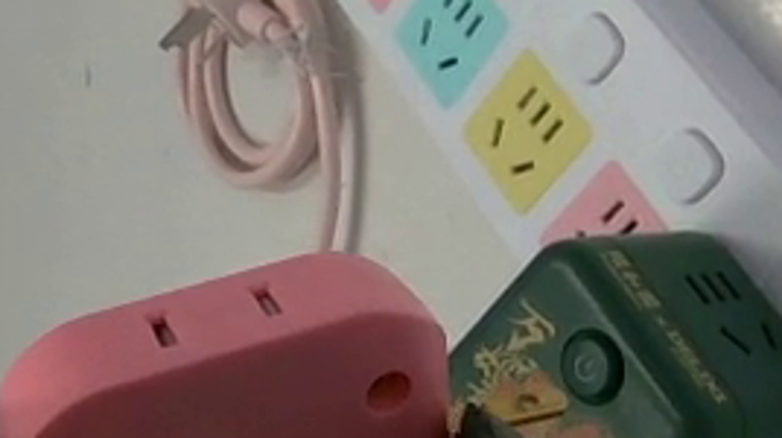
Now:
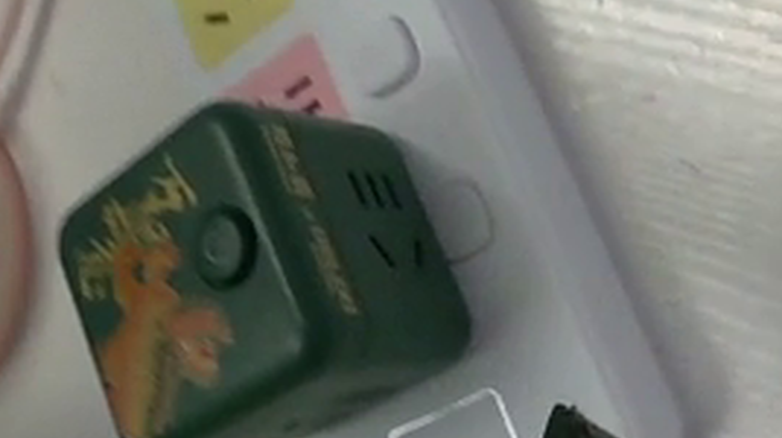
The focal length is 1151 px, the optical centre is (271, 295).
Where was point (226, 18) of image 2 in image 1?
[531, 166]
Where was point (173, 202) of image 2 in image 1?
[535, 337]
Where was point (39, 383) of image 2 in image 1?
out of view
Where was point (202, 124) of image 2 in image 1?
[546, 264]
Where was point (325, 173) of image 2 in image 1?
[665, 282]
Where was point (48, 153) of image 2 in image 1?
hidden
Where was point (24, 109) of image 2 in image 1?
hidden
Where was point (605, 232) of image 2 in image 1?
out of view
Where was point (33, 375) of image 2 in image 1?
out of view
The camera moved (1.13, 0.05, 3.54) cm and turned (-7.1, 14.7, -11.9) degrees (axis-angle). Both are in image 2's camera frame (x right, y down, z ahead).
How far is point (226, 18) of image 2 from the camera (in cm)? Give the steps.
Match in image 1: (531, 166)
Lens distortion: small
With the camera's turn undone = (531, 166) rotated by (7.1, -14.7, 11.9) degrees = (271, 51)
Shift in x = 271 − 226 = 45 px
Pixels from centre = 271 − 271 = 0 px
Depth = (focal length × move right − pixels from centre × move ahead) ÷ shift = (1151 × 1.13 − 0 × 3.54) ÷ 45 = (1300.63 − 0) ÷ 45 = 1300.63 ÷ 45 = 28.9 cm
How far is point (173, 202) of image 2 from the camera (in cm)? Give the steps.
Match in image 1: (535, 337)
Lens distortion: small
With the camera's turn undone = (535, 337) rotated by (7.1, -14.7, 11.9) degrees = (238, 217)
Shift in x = 238 − 173 = 65 px
Pixels from centre = 238 − 271 = -33 px
Depth = (focal length × move right − pixels from centre × move ahead) ÷ shift = (1151 × 1.13 − (-33) × 3.54) ÷ 65 = (1300.63 − (-116.82)) ÷ 65 = 1417.45 ÷ 65 = 21.8 cm
